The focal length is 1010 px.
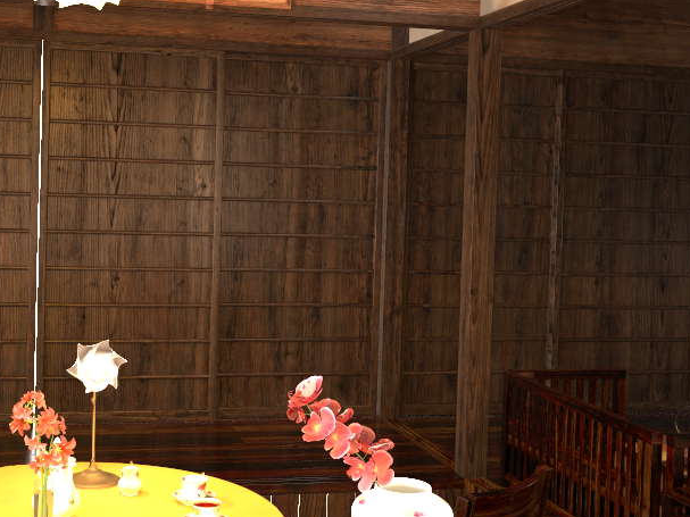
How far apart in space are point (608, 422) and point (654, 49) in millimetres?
3091

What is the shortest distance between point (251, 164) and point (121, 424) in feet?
5.10

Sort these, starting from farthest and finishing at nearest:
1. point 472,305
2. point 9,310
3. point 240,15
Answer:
point 9,310 > point 472,305 > point 240,15

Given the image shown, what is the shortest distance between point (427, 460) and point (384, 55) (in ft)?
7.22

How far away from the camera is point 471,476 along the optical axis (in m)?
4.62

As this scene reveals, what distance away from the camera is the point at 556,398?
13.3 feet

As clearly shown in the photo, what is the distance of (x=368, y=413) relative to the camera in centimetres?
575

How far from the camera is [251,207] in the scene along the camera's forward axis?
549 cm

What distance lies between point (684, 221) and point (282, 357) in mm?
2561

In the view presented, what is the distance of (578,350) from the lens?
6.07 m

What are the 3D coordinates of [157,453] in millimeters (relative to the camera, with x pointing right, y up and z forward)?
(-885, -922, 4737)

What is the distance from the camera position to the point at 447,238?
229 inches

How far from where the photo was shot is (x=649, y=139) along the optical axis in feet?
20.0

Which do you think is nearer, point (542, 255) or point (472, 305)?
point (472, 305)

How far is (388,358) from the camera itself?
5.71 metres

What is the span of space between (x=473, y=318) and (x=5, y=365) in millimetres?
2414

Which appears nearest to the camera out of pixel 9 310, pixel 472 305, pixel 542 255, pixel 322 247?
pixel 472 305

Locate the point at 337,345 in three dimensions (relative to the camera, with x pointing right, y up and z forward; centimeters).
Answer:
(-5, -49, 569)

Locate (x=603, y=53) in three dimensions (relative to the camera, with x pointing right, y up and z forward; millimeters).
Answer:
(1489, 1189, 5961)

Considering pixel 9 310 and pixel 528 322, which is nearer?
pixel 9 310

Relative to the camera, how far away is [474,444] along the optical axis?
4618 millimetres

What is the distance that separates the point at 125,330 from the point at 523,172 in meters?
2.44

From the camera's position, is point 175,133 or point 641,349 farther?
point 641,349
